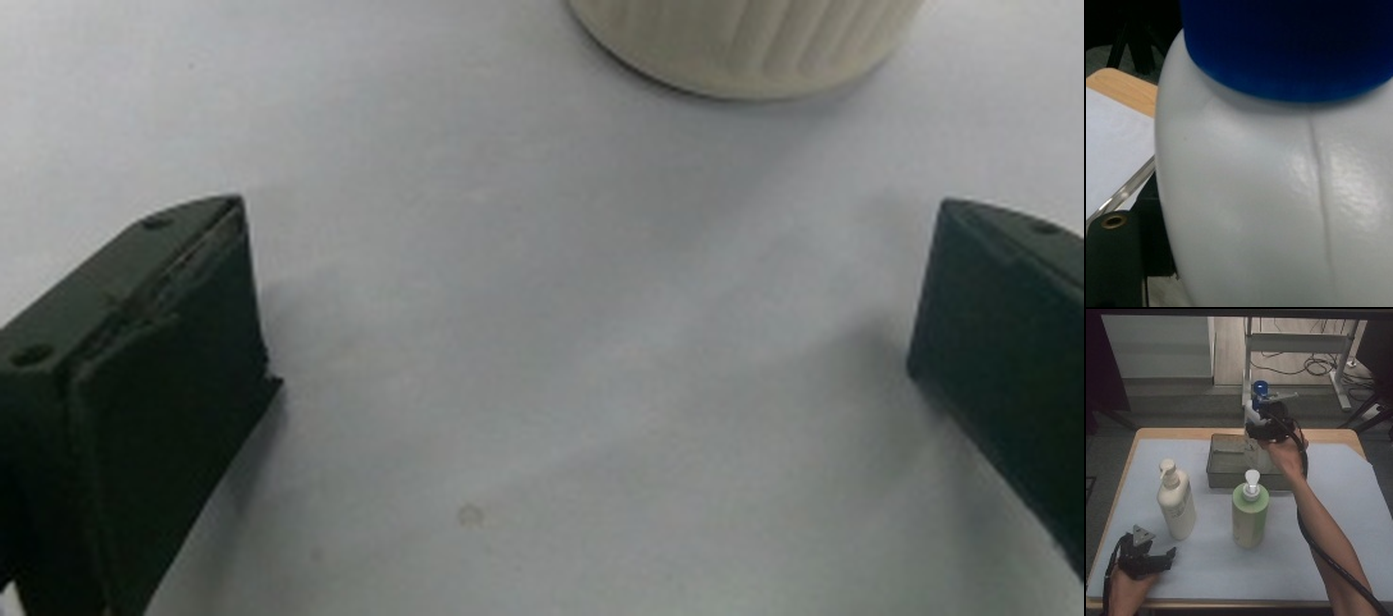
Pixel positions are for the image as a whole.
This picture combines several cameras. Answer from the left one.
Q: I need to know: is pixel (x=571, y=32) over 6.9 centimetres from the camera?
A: Yep
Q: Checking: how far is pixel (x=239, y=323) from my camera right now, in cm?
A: Approximately 8.7 centimetres
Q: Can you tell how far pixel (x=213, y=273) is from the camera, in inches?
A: Approximately 3.2 inches
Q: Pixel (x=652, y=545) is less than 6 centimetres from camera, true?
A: Nope
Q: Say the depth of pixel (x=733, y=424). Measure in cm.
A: Approximately 10.3 centimetres
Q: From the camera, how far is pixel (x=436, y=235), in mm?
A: Approximately 111 millimetres
